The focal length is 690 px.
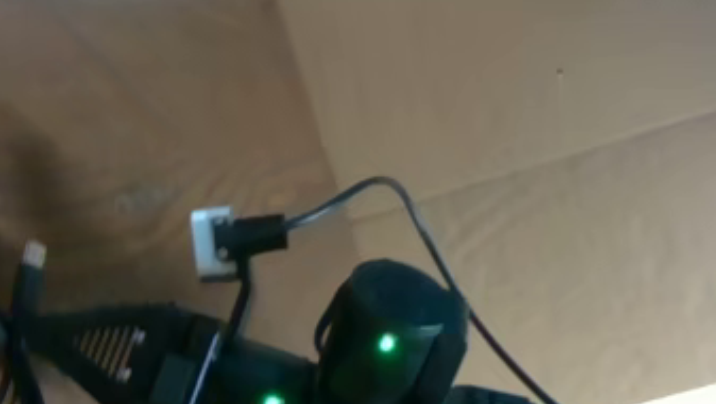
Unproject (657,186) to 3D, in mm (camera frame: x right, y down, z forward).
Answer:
(440, -25, 968)

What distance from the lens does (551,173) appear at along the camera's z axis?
39.53 inches

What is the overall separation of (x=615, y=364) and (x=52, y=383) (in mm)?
824

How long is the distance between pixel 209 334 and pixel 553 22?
0.783 meters

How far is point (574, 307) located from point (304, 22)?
58.9 cm

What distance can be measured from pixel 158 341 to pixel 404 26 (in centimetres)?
75.3

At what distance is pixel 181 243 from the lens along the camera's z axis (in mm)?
623

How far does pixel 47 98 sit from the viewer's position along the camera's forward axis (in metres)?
0.523

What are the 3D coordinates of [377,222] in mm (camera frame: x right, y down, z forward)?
(33, 32, 1076)

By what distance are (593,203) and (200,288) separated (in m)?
0.612

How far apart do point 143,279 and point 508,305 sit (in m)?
0.632

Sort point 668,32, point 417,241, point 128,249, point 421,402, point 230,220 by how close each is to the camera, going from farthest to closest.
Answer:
point 417,241, point 668,32, point 128,249, point 230,220, point 421,402

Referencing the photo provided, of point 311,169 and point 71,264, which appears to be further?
point 311,169

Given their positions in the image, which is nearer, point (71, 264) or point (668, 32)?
point (71, 264)

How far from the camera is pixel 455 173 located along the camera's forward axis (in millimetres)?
1038

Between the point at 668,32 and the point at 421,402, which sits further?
the point at 668,32

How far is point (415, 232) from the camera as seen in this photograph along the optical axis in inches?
41.85

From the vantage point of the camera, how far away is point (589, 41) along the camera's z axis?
3.190 ft

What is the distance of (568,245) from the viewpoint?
3.306 feet

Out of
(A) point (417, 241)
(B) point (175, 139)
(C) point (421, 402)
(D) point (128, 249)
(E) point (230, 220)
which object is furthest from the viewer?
(A) point (417, 241)

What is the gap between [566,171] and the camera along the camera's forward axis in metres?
0.998

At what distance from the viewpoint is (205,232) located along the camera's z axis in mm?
403

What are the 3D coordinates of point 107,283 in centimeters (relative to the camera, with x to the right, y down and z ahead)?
(-17.4, 5.9, 51.3)
